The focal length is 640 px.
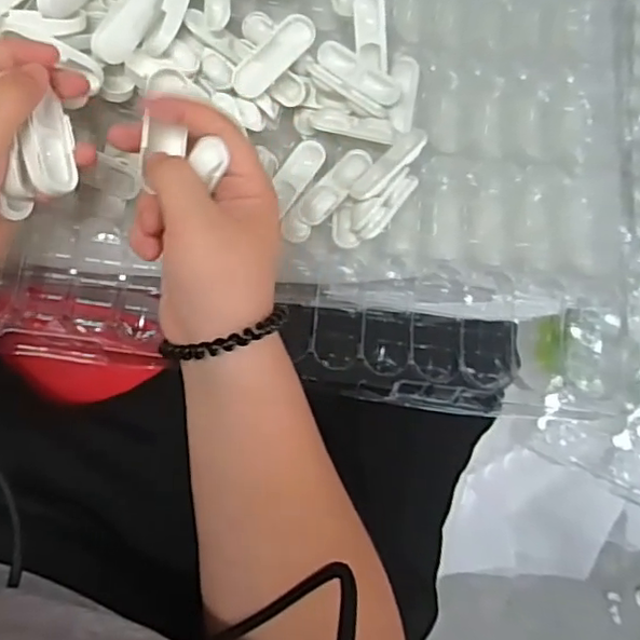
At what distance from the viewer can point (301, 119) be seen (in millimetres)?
437

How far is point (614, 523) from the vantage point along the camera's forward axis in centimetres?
111.5

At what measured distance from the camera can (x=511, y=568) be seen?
1.17 metres

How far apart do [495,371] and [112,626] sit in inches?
10.51

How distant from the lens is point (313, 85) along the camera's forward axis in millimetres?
431

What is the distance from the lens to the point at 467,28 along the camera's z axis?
0.47 meters

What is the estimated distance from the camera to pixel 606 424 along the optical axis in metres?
0.60

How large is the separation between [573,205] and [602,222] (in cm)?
2.2

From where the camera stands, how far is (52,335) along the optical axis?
15.30 inches

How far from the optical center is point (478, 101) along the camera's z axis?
466mm

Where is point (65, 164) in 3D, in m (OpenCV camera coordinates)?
(-0.136, -0.083, 0.320)

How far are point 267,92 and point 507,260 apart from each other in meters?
0.20

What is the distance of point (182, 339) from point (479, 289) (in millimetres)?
218

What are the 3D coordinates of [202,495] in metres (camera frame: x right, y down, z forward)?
(-0.068, 0.095, 0.365)

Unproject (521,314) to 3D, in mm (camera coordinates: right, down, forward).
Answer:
(131, -7, 448)

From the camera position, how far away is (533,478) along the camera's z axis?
2.833ft
